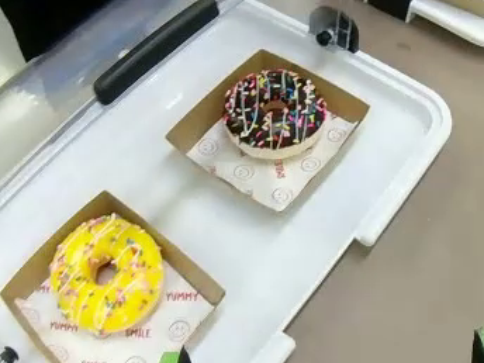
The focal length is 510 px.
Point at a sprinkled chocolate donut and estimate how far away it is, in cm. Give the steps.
Pixel: (276, 111)
Endpoints: (224, 114), (325, 114)
Apparent size = 325 − 224 = 101 px
Actual size ≈ 9.1 cm
Depth = focal length × actual size / apparent size = 510 × 9.1 / 101 = 46.0 cm
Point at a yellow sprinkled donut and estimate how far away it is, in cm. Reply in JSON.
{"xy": [104, 308], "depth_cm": 35.2}
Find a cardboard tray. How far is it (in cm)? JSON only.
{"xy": [31, 273], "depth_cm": 37.3}
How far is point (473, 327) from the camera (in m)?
0.403
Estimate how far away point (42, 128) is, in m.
0.245
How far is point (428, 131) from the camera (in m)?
0.469
